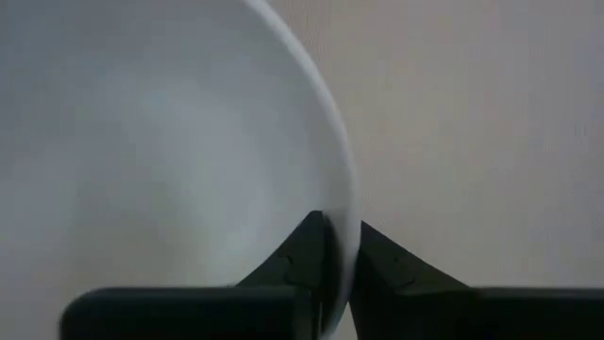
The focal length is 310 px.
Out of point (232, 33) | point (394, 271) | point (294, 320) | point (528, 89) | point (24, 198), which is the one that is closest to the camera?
point (294, 320)

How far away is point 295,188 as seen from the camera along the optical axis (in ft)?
0.435

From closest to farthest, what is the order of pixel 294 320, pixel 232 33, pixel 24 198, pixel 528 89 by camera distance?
pixel 294 320
pixel 232 33
pixel 24 198
pixel 528 89

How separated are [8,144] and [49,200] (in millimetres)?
30

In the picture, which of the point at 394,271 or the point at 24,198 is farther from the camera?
the point at 24,198

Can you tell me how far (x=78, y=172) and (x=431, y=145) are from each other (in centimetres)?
18.1

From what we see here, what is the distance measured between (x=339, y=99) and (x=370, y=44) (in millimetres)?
37

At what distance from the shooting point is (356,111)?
16.7cm

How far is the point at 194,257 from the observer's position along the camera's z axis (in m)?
0.151

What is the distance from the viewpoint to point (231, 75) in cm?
13.0

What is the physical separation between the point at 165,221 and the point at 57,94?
74mm

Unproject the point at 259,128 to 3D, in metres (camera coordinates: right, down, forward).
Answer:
(-0.020, -0.019, 0.139)

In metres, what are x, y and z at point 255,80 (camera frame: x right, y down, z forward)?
(-0.020, -0.037, 0.126)

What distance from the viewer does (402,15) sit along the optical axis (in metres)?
0.173

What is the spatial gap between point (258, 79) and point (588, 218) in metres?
0.187

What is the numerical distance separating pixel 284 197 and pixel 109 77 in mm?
97

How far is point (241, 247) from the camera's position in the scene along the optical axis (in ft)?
0.482

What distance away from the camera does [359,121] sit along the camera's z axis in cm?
16.7

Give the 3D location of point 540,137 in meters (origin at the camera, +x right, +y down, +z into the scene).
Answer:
(0.131, -0.019, 0.167)

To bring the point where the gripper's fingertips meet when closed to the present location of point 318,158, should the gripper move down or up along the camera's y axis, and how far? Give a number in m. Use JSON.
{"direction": "up", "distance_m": 0.024}

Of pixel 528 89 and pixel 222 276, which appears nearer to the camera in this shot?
pixel 222 276

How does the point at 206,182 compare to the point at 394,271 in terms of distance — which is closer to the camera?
the point at 394,271

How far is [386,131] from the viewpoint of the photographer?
166mm

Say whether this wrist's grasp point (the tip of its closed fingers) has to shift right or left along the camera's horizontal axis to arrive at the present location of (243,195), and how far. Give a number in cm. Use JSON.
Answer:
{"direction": "left", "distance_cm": 4.0}

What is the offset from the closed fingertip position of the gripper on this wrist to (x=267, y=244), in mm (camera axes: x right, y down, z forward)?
(-27, 15, 32)

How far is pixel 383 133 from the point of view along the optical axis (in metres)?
0.166

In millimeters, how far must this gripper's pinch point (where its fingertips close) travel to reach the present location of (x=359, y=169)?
62
